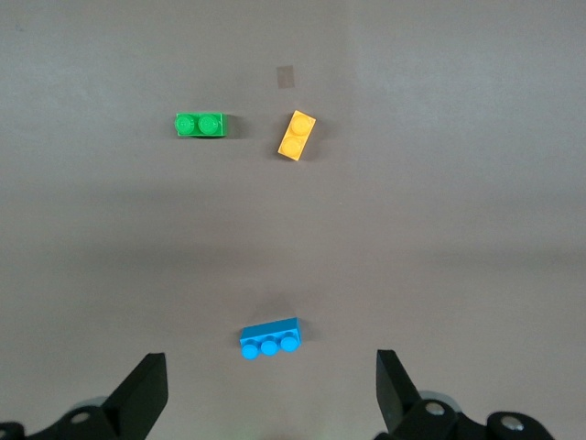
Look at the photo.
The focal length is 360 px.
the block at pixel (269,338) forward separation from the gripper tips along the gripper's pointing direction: 38.5cm.
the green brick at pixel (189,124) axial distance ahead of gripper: 32.6cm.
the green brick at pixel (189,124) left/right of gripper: Left.
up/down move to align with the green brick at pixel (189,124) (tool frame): 16.8cm up.
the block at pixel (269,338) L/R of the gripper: Left.
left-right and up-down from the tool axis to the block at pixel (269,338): 3.2cm left, then 15.4cm down.
